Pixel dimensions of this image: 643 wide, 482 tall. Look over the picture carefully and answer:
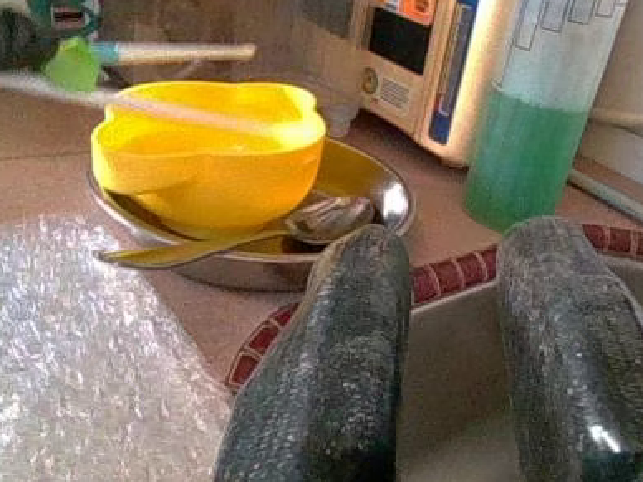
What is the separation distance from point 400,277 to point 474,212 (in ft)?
1.07

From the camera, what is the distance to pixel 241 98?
0.36m

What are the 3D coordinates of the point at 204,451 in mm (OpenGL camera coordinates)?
(-33, -60, -198)

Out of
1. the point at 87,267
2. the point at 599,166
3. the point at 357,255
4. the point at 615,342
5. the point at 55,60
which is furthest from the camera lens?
the point at 599,166

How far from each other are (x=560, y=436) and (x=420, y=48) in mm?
392

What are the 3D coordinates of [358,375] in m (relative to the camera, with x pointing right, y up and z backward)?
(0.004, -0.013, -0.064)

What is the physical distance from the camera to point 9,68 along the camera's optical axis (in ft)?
0.72

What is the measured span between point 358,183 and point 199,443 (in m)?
0.20

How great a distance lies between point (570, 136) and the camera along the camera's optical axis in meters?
0.36

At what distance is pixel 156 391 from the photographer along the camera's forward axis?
218 mm

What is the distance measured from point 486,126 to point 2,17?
0.26m

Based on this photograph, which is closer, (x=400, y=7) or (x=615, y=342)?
(x=615, y=342)

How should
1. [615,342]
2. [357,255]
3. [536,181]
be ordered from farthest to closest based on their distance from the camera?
[536,181]
[357,255]
[615,342]

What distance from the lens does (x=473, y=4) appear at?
38.2 cm

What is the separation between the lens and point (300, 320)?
0.247 ft

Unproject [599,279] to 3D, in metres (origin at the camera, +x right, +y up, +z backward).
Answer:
(0.032, -0.004, -0.074)

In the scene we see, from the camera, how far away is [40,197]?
0.35m

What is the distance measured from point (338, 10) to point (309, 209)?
17.7 cm

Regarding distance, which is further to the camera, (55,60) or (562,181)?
(562,181)

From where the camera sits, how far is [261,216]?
30.0 cm

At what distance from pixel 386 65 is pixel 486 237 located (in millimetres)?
146

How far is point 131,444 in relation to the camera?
0.20 m

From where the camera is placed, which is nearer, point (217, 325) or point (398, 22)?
point (217, 325)
